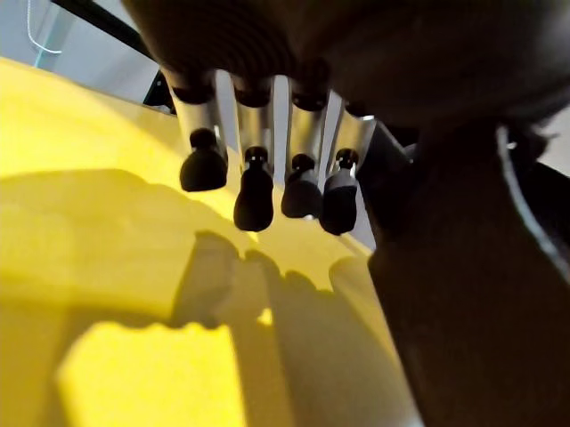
pixel (57, 94) observed depth:
16.9 cm
pixel (194, 204) observed depth:
12.5 cm
pixel (191, 385) observed depth:
7.1 cm
pixel (371, 129) observed depth:
7.9 cm
pixel (417, 317) observed depth:
6.7 cm
